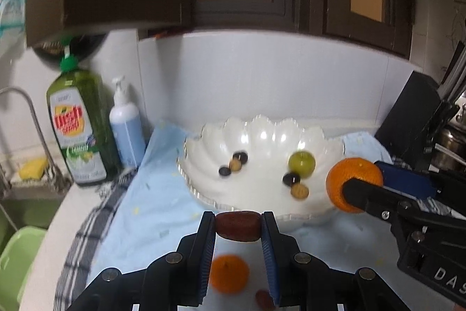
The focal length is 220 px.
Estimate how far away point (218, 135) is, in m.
0.415
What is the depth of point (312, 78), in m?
0.427
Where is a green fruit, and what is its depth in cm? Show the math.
Pixel: (301, 162)
Edge pixels: (290, 156), (314, 170)
Size in pixels = √((314 - 290)² + (170 - 156)²) = 28 px
True size ≈ 4.7 cm
Distance from the camera = focal length · true size / size in pixels = 220 · 4.7 / 28 = 36.9 cm
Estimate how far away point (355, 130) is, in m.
0.498
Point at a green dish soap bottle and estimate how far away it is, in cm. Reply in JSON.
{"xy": [75, 96], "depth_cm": 26.1}
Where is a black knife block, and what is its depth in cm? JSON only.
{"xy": [404, 132], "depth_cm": 39.1}
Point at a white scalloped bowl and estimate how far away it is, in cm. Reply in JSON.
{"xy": [258, 189], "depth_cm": 35.0}
